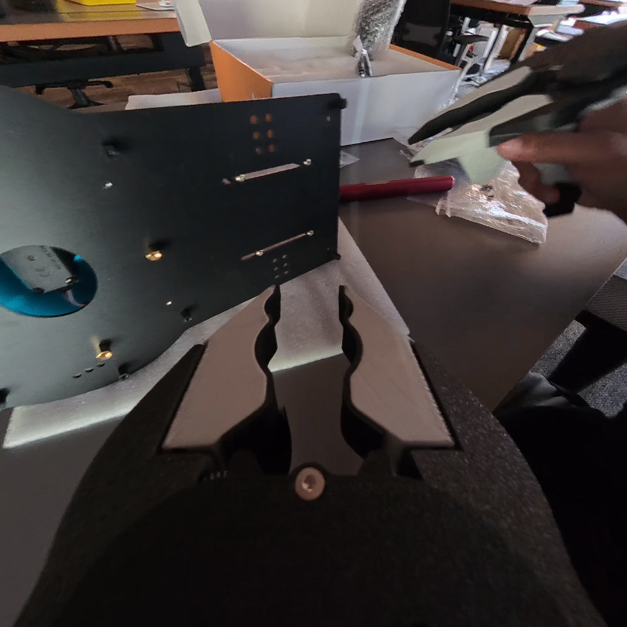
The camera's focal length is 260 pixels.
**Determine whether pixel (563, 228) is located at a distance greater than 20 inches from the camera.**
No.

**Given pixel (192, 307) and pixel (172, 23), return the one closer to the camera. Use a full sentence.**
Pixel (192, 307) and pixel (172, 23) differ in depth, and the closer of them is pixel (192, 307).

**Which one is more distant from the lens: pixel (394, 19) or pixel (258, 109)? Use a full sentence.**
Comparing how far pixel (394, 19) and pixel (258, 109) are from the camera, the farther is pixel (394, 19).

